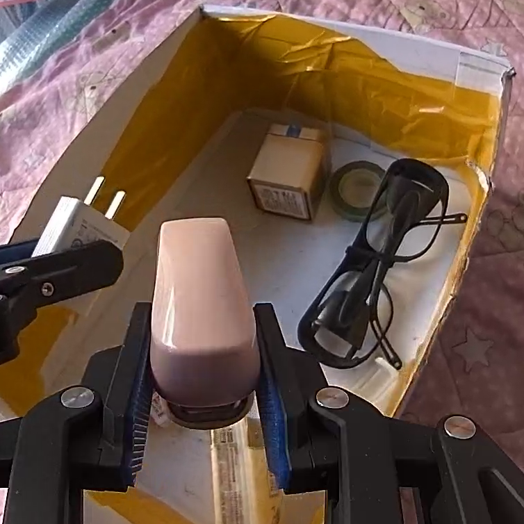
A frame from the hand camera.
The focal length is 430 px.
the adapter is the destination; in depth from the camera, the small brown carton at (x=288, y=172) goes closer
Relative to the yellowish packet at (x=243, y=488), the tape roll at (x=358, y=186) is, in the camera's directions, 9.5 cm to the right, 15.5 cm up and 12.2 cm forward.
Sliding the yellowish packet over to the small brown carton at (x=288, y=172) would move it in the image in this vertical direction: up.
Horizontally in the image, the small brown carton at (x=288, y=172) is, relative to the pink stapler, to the right.
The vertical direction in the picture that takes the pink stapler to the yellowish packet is down.
